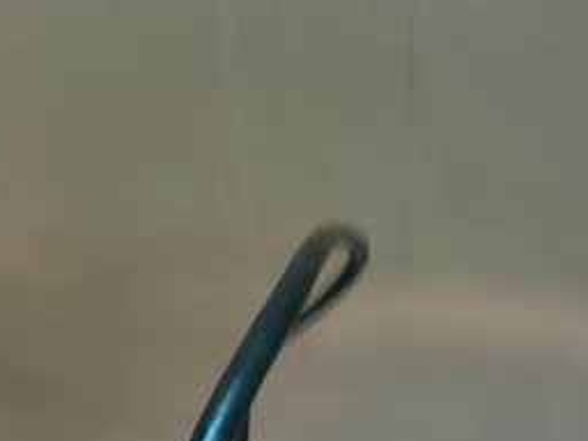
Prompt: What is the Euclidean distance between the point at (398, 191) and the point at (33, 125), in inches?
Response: Approximately 12.9 inches

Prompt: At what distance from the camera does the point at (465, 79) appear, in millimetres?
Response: Approximately 539 millimetres

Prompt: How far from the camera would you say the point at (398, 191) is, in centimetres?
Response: Approximately 60.3 centimetres

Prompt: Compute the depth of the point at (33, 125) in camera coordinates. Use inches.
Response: Approximately 25.9 inches

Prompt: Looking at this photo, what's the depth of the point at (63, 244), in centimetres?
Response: Approximately 73.4 centimetres

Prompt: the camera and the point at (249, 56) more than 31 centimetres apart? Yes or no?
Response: Yes

